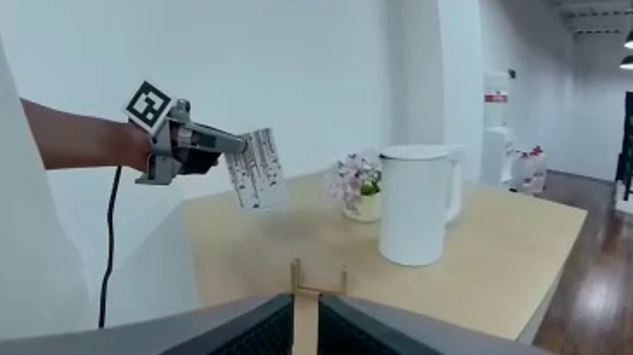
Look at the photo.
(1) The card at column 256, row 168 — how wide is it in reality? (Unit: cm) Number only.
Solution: 9
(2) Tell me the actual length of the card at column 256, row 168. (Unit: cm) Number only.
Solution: 13
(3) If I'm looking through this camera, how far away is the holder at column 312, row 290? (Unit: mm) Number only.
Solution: 436
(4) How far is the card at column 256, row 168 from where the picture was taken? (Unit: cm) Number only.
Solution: 43
